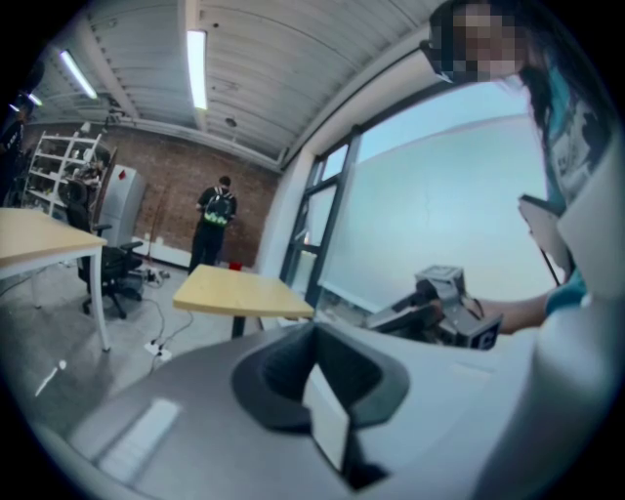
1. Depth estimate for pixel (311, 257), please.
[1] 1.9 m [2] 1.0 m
1
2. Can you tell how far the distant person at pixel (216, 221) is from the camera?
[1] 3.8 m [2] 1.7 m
2
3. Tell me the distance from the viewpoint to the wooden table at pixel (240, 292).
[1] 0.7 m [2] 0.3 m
1
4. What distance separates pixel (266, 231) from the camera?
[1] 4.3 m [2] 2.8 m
2
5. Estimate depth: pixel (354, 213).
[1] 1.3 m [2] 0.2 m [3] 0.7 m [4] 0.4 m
1
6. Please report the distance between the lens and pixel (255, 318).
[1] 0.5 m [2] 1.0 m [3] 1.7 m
3
